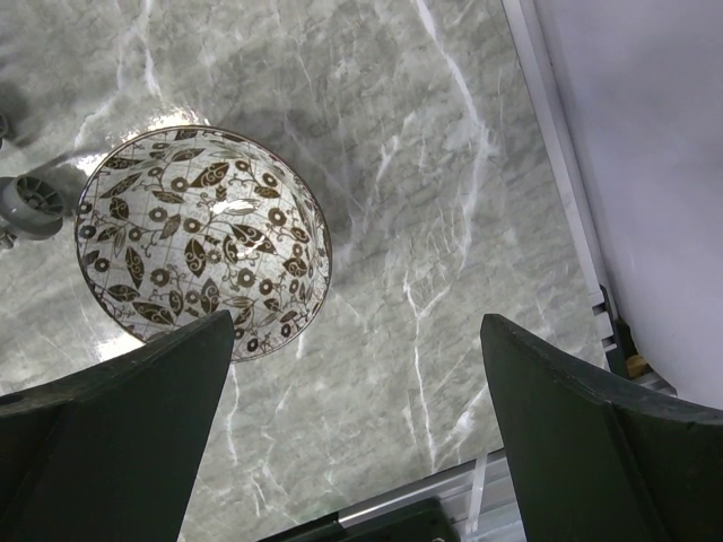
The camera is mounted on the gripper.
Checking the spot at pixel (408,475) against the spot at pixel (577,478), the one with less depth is the spot at pixel (577,478).
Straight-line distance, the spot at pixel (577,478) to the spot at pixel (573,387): 0.016 metres.
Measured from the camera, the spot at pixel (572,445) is 0.082 metres away.
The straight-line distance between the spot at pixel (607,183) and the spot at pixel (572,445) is 0.237 metres.
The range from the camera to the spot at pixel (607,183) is 0.273 metres.
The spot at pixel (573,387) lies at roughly 0.084 metres from the camera.
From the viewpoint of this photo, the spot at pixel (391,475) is 0.338 metres away.
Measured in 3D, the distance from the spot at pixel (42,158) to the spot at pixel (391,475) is 0.310 metres.
